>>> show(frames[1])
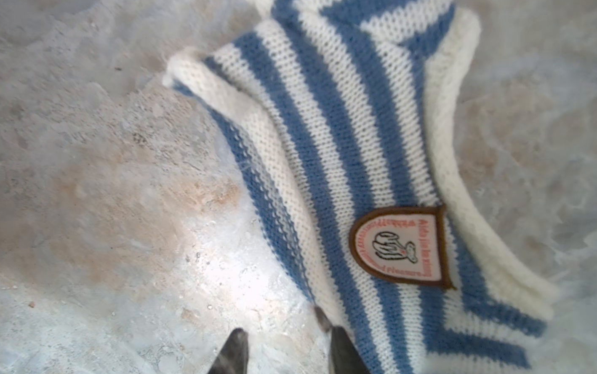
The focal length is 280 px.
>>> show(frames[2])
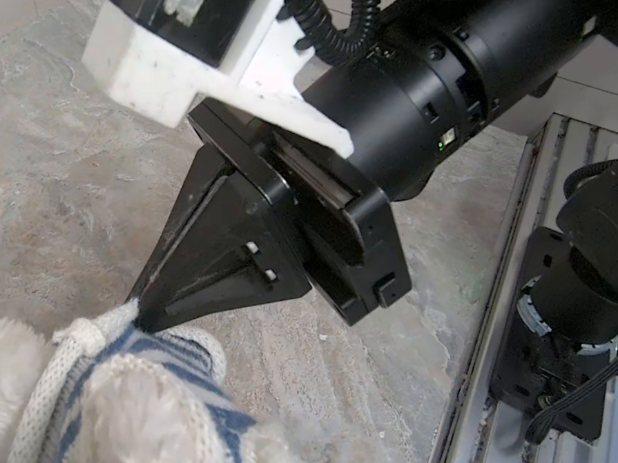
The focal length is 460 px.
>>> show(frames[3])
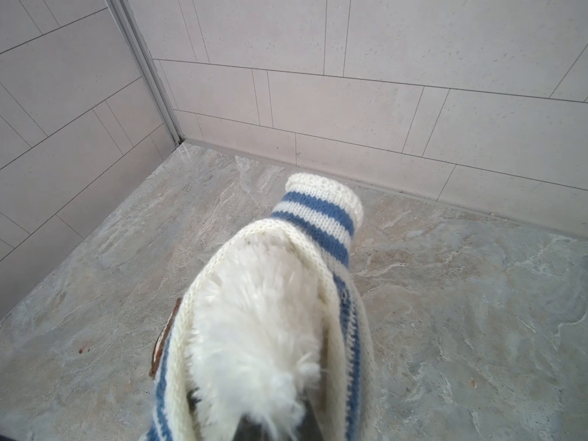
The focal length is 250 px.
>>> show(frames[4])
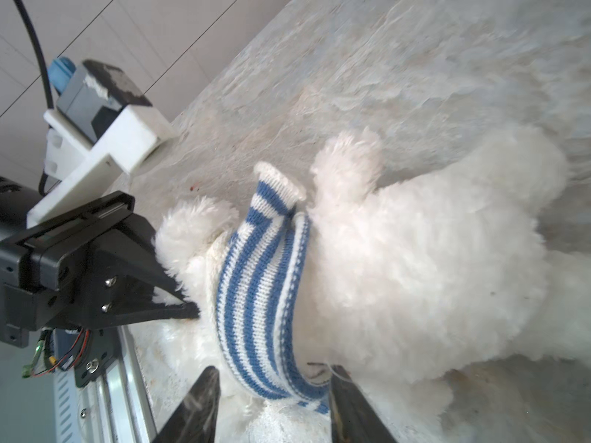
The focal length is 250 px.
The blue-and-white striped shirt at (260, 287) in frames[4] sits 0.130 m from the camera.
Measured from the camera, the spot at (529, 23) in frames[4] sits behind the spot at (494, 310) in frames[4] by 0.187 m.
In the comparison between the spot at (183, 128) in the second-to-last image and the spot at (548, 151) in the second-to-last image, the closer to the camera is the spot at (548, 151) in the second-to-last image.
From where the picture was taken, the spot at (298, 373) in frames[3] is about 0.067 m away.
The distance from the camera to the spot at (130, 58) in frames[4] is 0.473 m.
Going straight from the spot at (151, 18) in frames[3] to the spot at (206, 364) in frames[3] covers 0.725 m.
